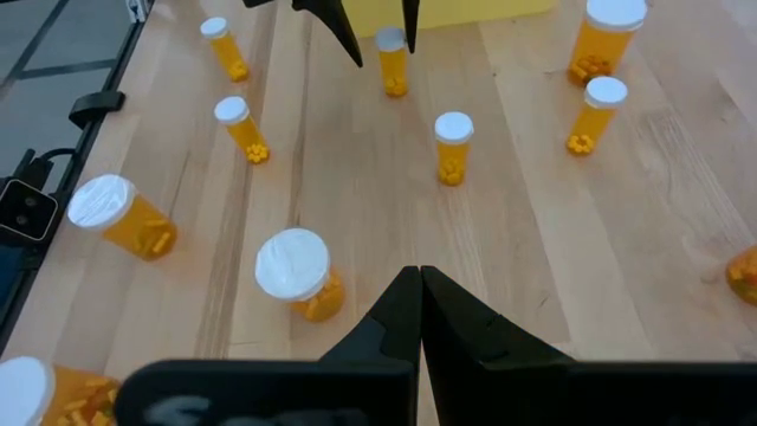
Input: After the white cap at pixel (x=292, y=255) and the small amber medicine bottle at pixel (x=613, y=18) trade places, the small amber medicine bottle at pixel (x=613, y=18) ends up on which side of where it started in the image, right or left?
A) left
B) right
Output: A
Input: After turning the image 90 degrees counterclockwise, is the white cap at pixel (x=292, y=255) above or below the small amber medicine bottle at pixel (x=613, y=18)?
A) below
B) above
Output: A
